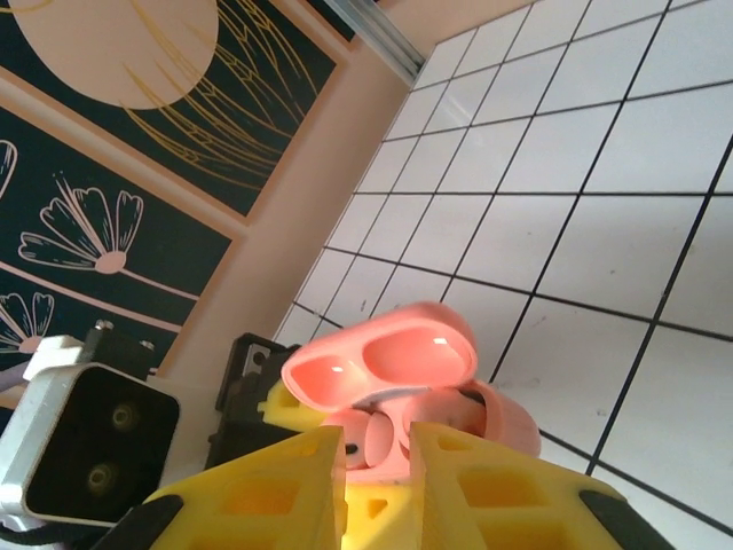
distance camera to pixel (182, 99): 66.1 cm
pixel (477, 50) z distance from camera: 65.5 cm
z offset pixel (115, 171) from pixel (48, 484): 51.2 cm
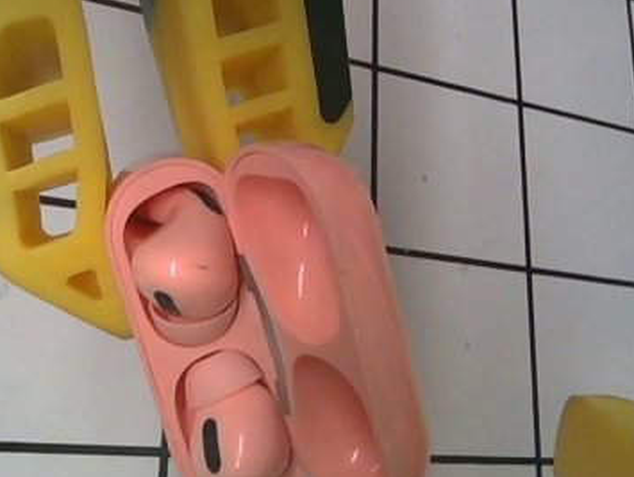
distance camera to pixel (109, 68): 31.3 cm
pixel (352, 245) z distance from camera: 9.3 cm
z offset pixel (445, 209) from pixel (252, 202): 28.7 cm
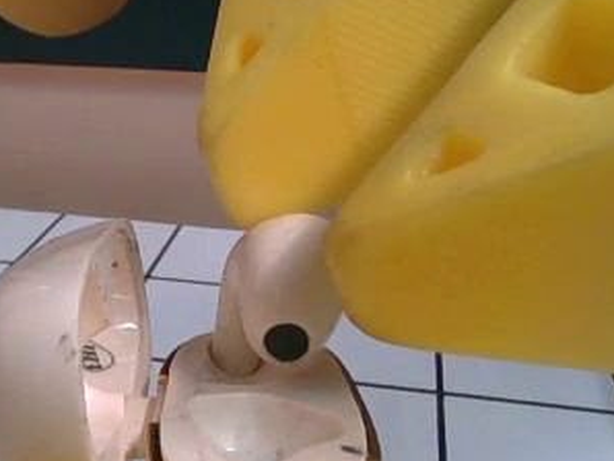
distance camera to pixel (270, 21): 9.7 cm
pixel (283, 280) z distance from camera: 8.3 cm
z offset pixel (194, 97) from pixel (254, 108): 58.9 cm
